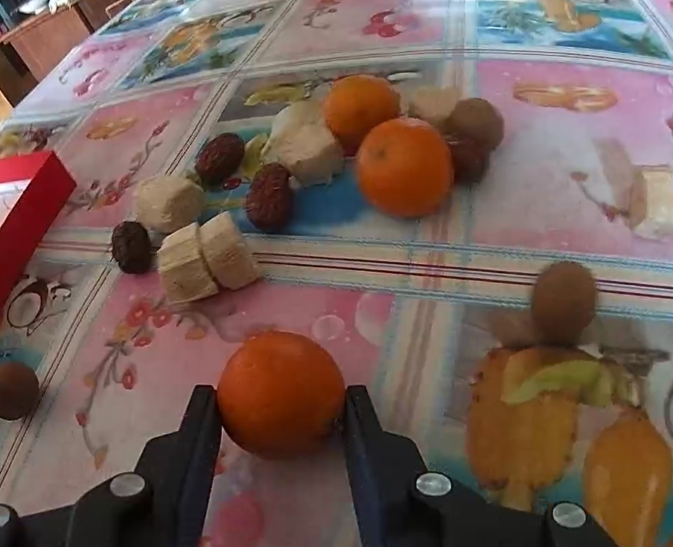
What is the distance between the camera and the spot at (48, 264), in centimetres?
21.6 cm

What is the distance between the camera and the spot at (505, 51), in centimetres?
22.7 cm

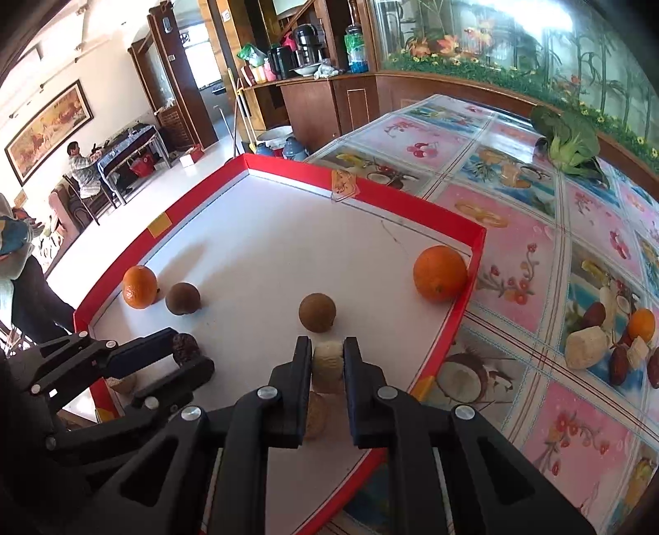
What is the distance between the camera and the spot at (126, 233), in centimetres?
192.6 cm

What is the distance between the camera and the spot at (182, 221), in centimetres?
23.4 cm

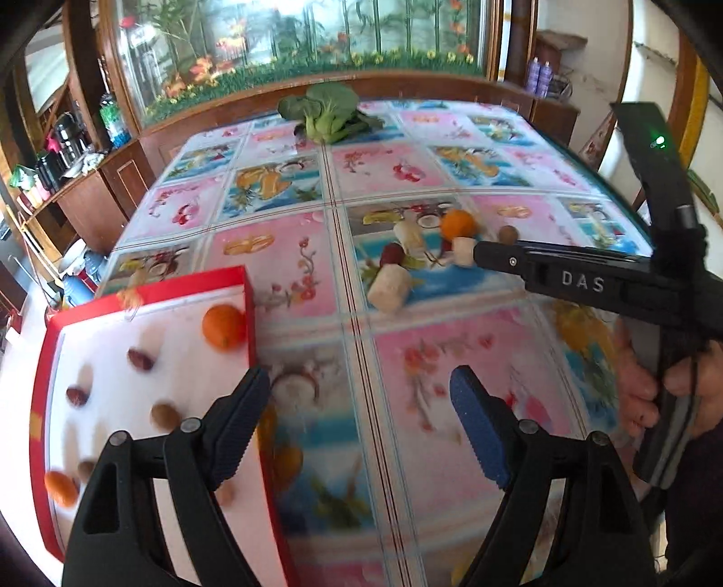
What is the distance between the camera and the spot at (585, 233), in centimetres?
26.0 cm

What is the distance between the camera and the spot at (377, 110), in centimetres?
46.7 cm

